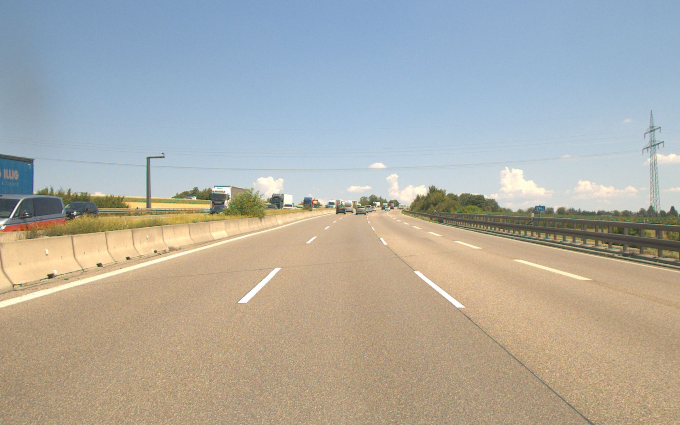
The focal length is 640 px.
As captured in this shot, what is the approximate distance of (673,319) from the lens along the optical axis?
925 centimetres

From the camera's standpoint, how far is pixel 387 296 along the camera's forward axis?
1136cm

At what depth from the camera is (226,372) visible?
596 cm

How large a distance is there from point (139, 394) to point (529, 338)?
15.4ft

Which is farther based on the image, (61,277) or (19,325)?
(61,277)

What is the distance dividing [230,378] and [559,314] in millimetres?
5777

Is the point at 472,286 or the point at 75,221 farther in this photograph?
the point at 75,221

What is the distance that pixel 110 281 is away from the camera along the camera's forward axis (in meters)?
13.0

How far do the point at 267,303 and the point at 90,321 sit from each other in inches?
108

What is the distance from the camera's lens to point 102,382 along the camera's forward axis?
5590mm

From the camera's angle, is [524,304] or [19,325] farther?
[524,304]

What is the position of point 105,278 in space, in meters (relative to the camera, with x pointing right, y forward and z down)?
(-4.95, 13.60, 1.33)

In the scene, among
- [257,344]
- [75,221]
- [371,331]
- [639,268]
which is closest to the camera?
[257,344]

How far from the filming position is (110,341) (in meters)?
7.34

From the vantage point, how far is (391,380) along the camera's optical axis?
5.78 m

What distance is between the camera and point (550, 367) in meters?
6.29

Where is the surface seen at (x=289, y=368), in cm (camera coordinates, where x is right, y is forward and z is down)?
(-49, 615, 142)

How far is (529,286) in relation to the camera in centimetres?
1319

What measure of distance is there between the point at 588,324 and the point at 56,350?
21.9 ft

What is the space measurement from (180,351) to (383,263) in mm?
11726

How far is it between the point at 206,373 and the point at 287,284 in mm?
7103

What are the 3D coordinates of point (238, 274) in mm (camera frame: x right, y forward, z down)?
(-2290, 14542, 1354)

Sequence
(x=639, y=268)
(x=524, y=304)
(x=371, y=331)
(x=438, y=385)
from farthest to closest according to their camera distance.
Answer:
(x=639, y=268)
(x=524, y=304)
(x=371, y=331)
(x=438, y=385)
